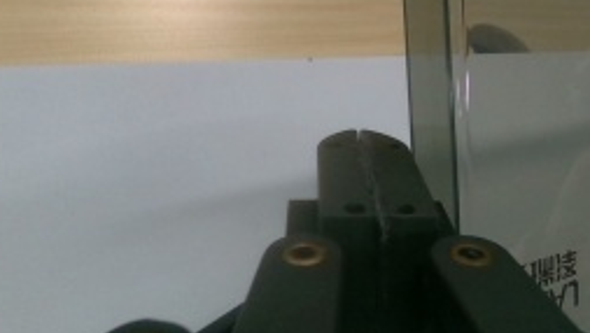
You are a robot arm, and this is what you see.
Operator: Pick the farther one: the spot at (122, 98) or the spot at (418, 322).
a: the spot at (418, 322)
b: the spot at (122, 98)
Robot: b
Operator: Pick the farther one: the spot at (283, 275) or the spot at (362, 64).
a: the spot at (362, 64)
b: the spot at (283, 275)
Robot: a
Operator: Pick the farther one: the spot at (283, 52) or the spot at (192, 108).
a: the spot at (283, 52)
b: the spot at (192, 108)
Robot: a
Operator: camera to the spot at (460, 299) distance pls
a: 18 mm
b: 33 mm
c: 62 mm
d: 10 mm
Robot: c
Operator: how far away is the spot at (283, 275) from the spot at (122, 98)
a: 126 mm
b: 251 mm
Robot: a
